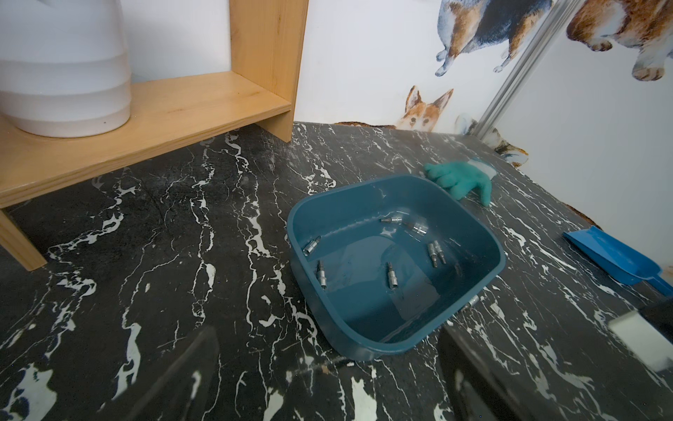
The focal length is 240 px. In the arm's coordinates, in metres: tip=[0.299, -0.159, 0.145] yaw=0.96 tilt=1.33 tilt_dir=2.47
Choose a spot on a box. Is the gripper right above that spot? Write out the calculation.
Box: pixel (365, 298)
Spot straight below the gripper: (286, 412)
Error right in the image ≈ 0.074 m
Error up in the image ≈ 0.095 m
Image right, in the arm's axes = (cos(yaw), sin(yaw)) = (cos(0.96), sin(0.96)) = (0.574, 0.819)
Image up, in the arm's axes = (-sin(yaw), cos(yaw)) = (-0.819, 0.574)
Move = error right × image right + error up × image up = 0.074 × (0.574, 0.819) + 0.095 × (-0.819, 0.574) = (-0.035, 0.115) m
Goal = tip + move = (0.299, -0.159) + (-0.035, 0.115) = (0.264, -0.044) m
Length of the move = √((-0.035)² + 0.115²) = 0.120 m
Lined up (within 0.02 m)? 0.120 ≥ 0.02, so no
